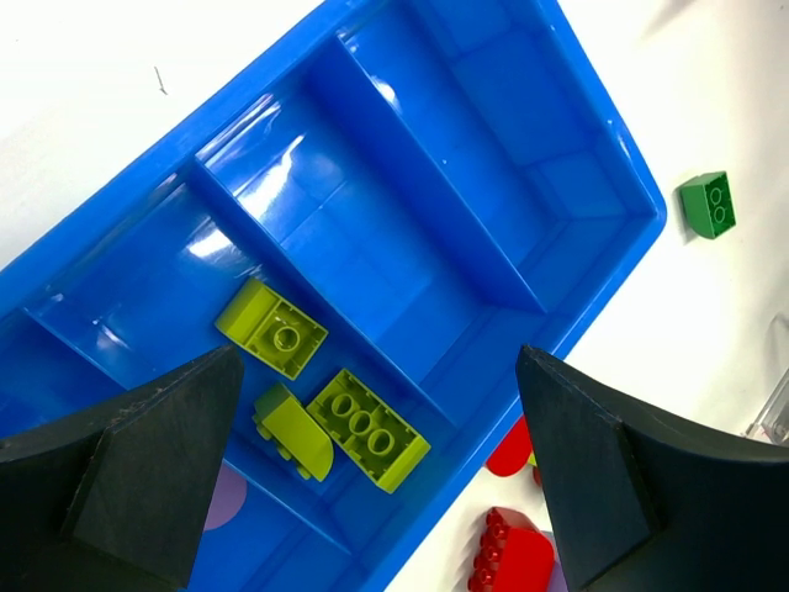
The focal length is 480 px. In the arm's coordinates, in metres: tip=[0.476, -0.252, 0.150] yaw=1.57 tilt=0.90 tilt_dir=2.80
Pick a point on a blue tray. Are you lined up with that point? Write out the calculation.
Blue tray: at (423, 167)
Where the gripper would land if lowered straight down: (301, 324)
Gap right in the image: about 0.057 m
Gap up in the image: about 0.079 m
Image right, in the arm's axes = (cos(yaw), sin(yaw)) = (cos(1.57), sin(1.57)) = (0.001, 1.000)
Image up, in the arm's axes = (-sin(yaw), cos(yaw)) = (-1.000, 0.001)
Move = gap right * image right + gap up * image up = 0.057 * (0.001, 1.000) + 0.079 * (-1.000, 0.001) = (-0.079, 0.057) m
Goal = tip + move = (0.476, -0.252) + (-0.079, 0.057) = (0.397, -0.195) m
Length of the move = sqrt((-0.079)^2 + 0.057^2) = 0.097 m
Lined up (within 0.02 m)? 0.097 >= 0.02, so no
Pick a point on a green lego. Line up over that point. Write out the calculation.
Green lego: at (363, 424)
Where the gripper would land if lowered straight down: (301, 324)
Gap right in the image: about 0.030 m
Gap up in the image: about -0.054 m
Image right, in the arm's axes = (cos(yaw), sin(yaw)) = (cos(1.57), sin(1.57)) = (0.001, 1.000)
Image up, in the arm's axes = (-sin(yaw), cos(yaw)) = (-1.000, 0.001)
Move = gap right * image right + gap up * image up = 0.030 * (0.001, 1.000) + (-0.054) * (-1.000, 0.001) = (0.054, 0.030) m
Goal = tip + move = (0.476, -0.252) + (0.054, 0.030) = (0.530, -0.222) m
Length of the move = sqrt(0.054^2 + 0.030^2) = 0.062 m
Already lined up (within 0.02 m)? 0.062 >= 0.02, so no
